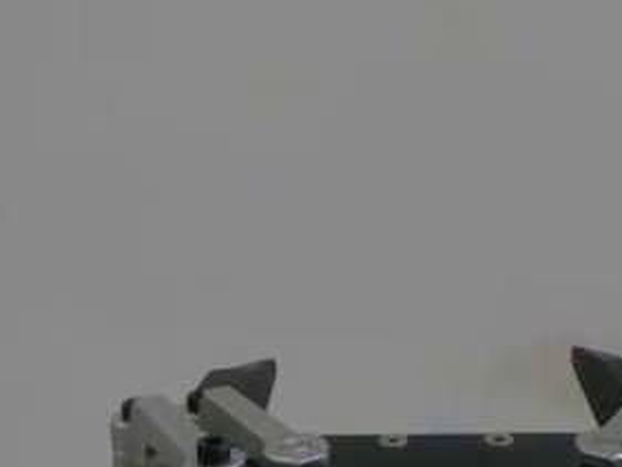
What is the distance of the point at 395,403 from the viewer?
63.1cm

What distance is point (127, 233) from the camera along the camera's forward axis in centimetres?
67.8

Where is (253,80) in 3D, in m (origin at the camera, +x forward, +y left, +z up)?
(0.662, 0.050, 0.138)

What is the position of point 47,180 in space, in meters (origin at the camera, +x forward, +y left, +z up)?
(0.688, 0.236, 0.049)

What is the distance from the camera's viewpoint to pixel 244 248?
2.163 ft

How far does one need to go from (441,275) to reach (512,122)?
15.1cm

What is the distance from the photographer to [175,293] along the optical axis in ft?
2.200

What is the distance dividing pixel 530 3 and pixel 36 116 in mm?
463

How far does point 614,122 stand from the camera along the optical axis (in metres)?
0.630

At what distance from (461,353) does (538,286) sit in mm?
90

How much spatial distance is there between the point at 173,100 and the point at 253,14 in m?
0.106

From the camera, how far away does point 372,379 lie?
2.081ft

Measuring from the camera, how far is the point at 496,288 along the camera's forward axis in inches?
24.82

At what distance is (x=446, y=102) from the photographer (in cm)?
64.3

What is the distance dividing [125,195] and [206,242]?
8.6 cm

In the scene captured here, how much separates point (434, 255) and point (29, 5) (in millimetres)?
436

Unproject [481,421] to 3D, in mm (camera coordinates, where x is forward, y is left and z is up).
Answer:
(625, -148, -162)

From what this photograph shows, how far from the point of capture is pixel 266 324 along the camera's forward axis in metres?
0.653
